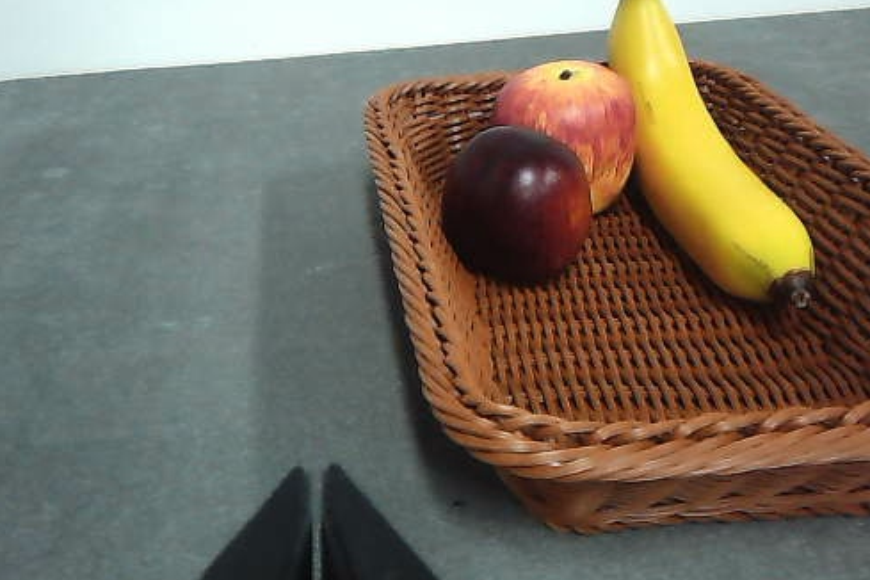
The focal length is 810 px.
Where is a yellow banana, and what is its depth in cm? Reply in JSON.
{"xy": [744, 237], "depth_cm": 31.4}
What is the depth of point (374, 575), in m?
0.09
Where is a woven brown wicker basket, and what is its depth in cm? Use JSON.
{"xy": [627, 394], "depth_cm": 29.5}
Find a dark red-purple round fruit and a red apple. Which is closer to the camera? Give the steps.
Dark red-purple round fruit: pixel (515, 193), depth ≈ 32.8 cm
Red apple: pixel (575, 100), depth ≈ 36.5 cm
Comparison: 32.8 < 36.5
Answer: dark red-purple round fruit
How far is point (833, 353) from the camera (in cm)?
30.4
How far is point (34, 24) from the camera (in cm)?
67.2
